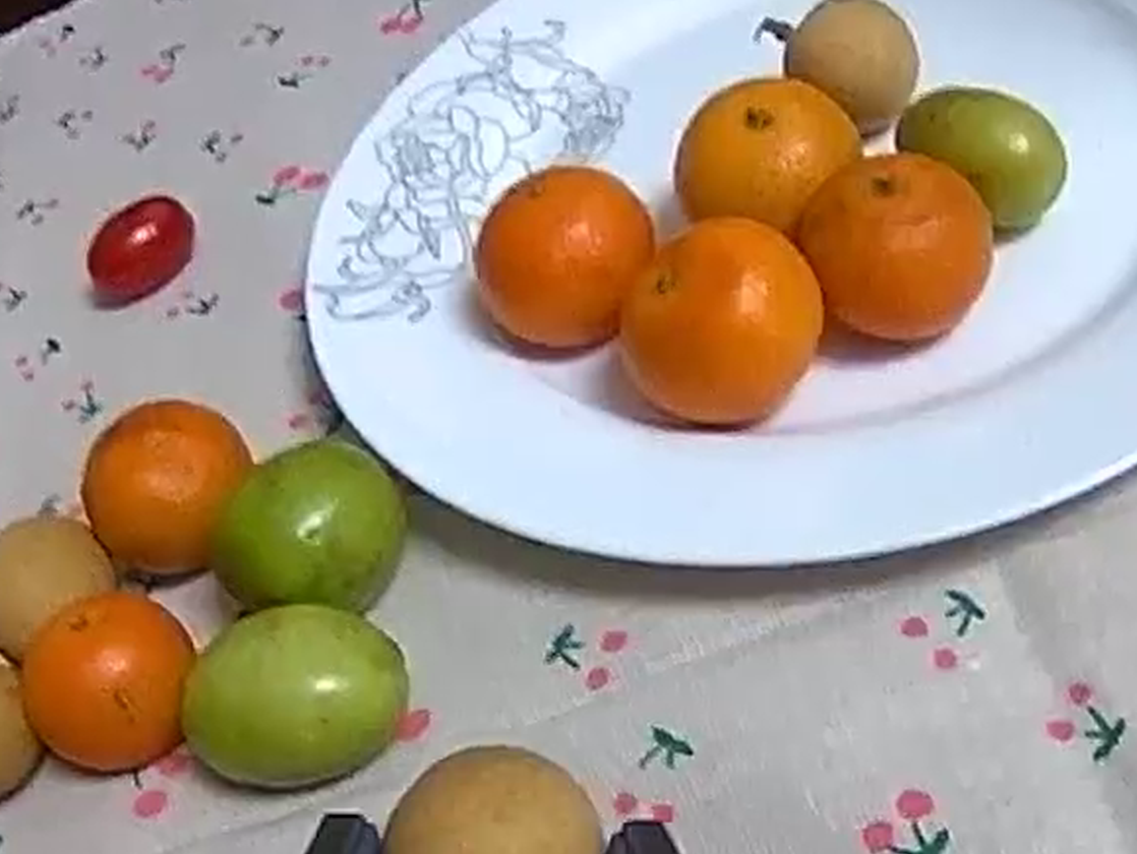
<question>Would the tan round fruit seen at x=488, y=841 lead if the tan round fruit seen at x=488, y=841 and the green fruit seen at x=292, y=691 got reeled in toward the camera together?
1: yes 2: no</question>
<answer>1</answer>
<question>Which piece, right or left, would the green fruit seen at x=292, y=691 land in if the picture were sliced top to bottom at a point between the green fruit seen at x=292, y=691 and the tan round fruit seen at x=488, y=841?
1: left 2: right</question>
<answer>1</answer>
<question>Suppose the tan round fruit seen at x=488, y=841 gets towed away from the green fruit seen at x=292, y=691. Which side of the tan round fruit seen at x=488, y=841 is at the back, right or left?
1: left 2: right</question>
<answer>1</answer>
